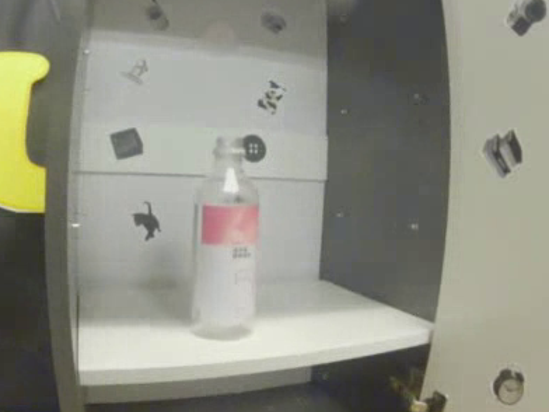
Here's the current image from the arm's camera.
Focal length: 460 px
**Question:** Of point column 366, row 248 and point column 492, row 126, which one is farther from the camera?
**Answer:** point column 366, row 248

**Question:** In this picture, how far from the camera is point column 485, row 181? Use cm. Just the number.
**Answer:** 39.2

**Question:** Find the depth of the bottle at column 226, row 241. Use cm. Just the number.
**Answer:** 41.0

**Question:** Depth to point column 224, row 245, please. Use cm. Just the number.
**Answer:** 41.0

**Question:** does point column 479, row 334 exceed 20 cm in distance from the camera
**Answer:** yes

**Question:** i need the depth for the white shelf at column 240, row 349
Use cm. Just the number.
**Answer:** 38.4

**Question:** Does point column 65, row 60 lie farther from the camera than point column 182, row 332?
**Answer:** no

